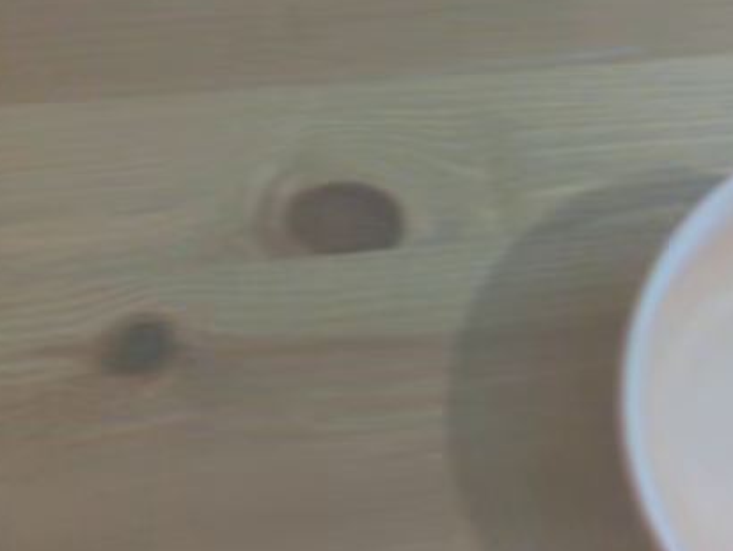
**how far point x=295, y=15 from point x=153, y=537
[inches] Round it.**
About 6 inches

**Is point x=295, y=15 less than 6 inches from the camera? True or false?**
False

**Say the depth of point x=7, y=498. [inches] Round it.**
About 11 inches

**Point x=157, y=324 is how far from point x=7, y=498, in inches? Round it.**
About 2 inches

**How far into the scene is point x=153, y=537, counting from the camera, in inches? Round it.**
About 11 inches

